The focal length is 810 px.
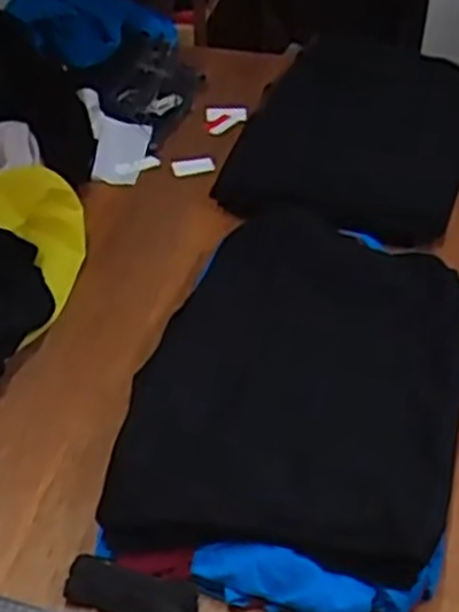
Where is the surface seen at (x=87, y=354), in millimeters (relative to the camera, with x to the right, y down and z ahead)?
(-186, 64, 1073)

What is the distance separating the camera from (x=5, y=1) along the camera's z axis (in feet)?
4.844

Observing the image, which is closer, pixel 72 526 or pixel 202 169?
pixel 72 526

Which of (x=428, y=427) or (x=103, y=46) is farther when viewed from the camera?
(x=103, y=46)

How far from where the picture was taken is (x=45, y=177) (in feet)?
3.684

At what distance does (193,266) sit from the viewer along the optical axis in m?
1.177

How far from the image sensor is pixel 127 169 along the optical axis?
134.4 cm

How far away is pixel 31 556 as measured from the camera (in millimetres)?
834

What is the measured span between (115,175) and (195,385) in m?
0.556

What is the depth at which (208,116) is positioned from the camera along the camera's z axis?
57.84 inches

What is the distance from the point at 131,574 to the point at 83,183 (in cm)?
69.9

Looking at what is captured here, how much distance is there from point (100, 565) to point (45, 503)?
117 millimetres

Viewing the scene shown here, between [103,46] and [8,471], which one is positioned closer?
[8,471]

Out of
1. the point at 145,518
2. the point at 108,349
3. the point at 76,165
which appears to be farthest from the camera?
the point at 76,165

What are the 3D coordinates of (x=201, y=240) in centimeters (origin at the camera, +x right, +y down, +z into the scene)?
(-4.1, -9.7, 122.1)

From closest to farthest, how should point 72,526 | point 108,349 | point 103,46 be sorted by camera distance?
point 72,526 → point 108,349 → point 103,46

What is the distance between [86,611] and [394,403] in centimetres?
41.9

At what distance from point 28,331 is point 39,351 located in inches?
1.18

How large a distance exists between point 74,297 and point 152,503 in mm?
408

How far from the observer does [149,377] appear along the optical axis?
0.908 meters

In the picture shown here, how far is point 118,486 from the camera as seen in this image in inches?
31.69

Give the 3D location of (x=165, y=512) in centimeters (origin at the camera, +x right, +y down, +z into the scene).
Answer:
(-6.2, 20.1, 77.8)

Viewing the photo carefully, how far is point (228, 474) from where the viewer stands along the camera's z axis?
2.749 feet
